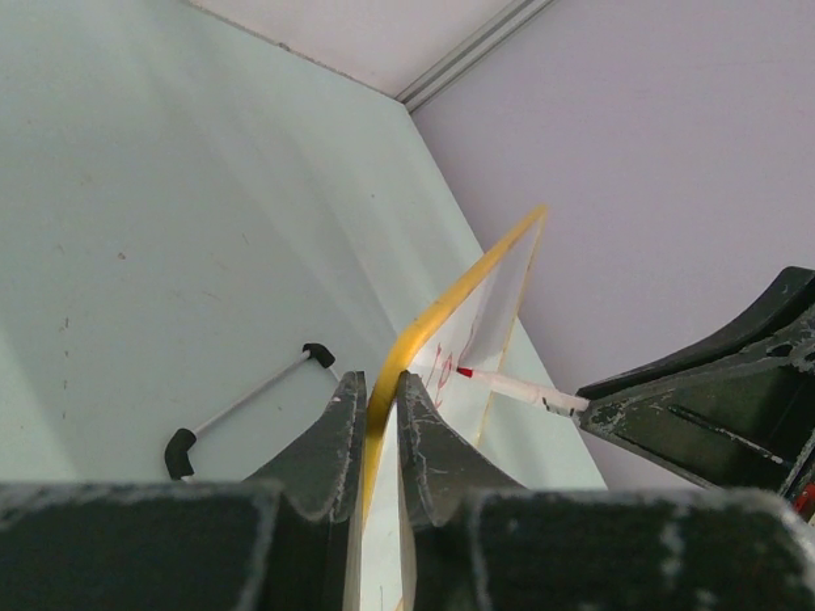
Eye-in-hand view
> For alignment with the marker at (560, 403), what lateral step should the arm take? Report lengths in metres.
0.073 to the right
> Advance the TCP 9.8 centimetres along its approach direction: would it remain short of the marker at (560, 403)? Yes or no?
no
